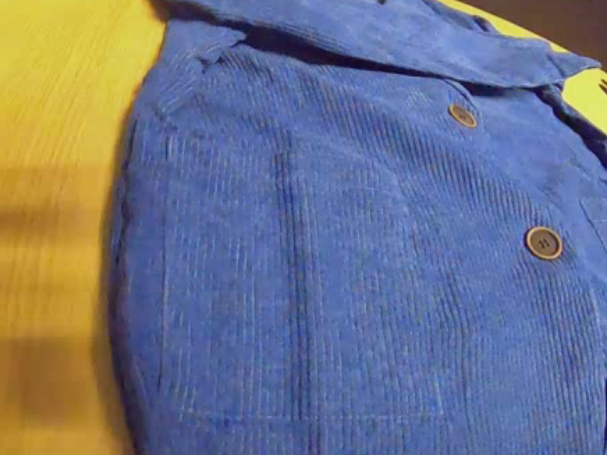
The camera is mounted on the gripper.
* **the spot at pixel (241, 155) depth (meters):** 0.207
* **the spot at pixel (437, 444) depth (meters):** 0.154
* **the spot at pixel (14, 363) depth (meters):** 0.127
* **the spot at pixel (425, 152) depth (meters):** 0.237
* **the spot at pixel (375, 245) depth (meters):** 0.196
* **the spot at pixel (171, 374) depth (meters):** 0.139
